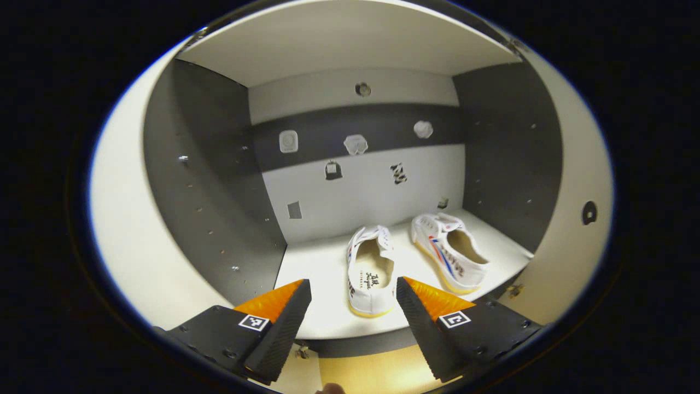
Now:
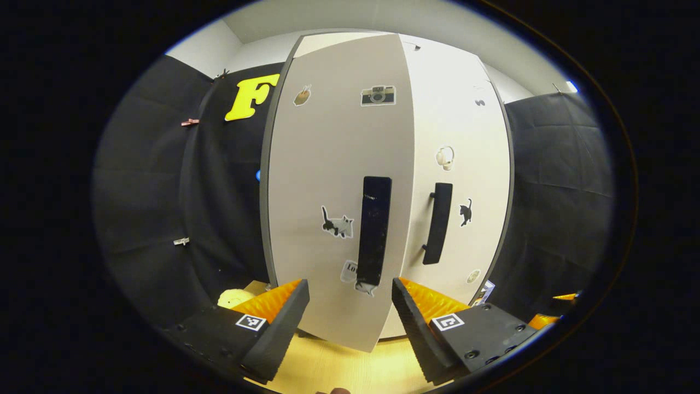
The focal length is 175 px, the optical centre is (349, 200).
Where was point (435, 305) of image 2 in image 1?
on the gripper
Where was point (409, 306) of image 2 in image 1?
on the gripper
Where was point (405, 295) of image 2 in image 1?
on the gripper
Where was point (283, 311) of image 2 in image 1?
on the gripper
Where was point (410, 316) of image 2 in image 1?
on the gripper
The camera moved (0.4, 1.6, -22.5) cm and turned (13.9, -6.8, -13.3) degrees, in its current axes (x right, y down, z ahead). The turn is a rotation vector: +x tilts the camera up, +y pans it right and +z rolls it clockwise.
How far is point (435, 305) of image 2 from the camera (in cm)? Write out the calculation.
Same point in image 1: it moves with the camera, so can't triangulate
Estimated depth ~ 8.5 cm
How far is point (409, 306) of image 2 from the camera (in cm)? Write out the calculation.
Same point in image 1: it moves with the camera, so can't triangulate
Estimated depth ~ 8.9 cm
